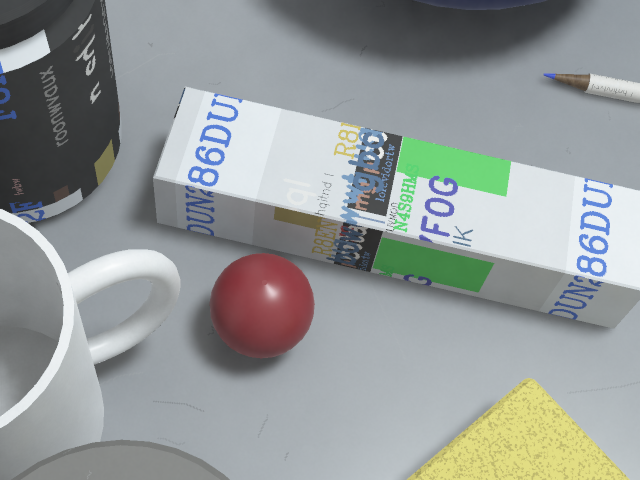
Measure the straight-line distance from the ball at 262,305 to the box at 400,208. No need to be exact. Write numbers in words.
Seven centimetres.
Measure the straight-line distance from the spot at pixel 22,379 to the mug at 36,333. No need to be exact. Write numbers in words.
Two centimetres.
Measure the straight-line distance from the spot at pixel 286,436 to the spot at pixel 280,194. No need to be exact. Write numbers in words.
Nine centimetres.
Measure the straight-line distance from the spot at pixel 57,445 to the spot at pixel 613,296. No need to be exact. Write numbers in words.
Twenty-one centimetres.
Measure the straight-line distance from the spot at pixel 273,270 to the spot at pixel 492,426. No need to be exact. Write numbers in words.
Ten centimetres.
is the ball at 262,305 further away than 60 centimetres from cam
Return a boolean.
False
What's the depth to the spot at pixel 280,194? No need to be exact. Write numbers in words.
Thirty-nine centimetres.
